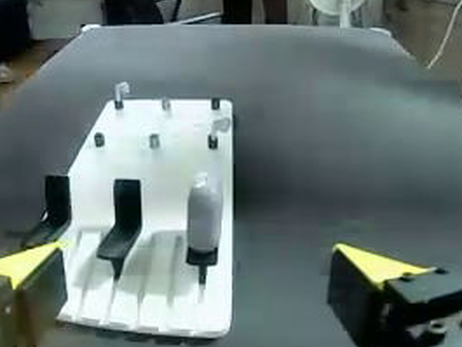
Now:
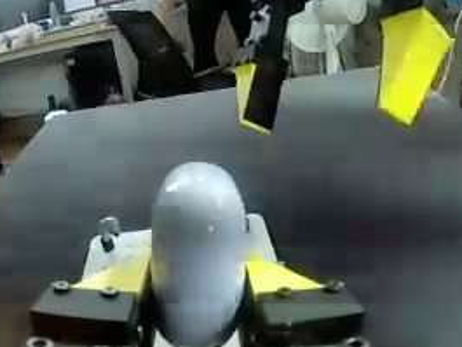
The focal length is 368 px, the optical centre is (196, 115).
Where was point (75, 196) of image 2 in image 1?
[100, 80]
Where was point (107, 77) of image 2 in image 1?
[140, 12]
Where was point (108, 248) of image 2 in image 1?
[119, 108]
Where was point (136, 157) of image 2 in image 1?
[152, 60]
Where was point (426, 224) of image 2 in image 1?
[355, 132]
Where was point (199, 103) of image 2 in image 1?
[211, 32]
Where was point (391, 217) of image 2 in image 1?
[329, 122]
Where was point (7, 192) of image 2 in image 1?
[46, 75]
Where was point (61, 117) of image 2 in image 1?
[96, 30]
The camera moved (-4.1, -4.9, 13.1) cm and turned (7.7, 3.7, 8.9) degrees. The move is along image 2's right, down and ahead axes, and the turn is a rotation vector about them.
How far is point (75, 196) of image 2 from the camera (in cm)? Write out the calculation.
Match in image 1: (100, 80)
Lens distortion: too large to triangulate
Estimated depth: about 40.3 cm
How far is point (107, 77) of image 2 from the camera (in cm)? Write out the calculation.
Match in image 1: (140, 12)
Lens distortion: small
With the camera's turn undone = (140, 12) rotated by (-7.7, -3.7, -8.9) degrees = (106, 74)
Parallax in y = 74 - 77 = -3 px, too small to triangulate
Estimated depth: about 228.3 cm
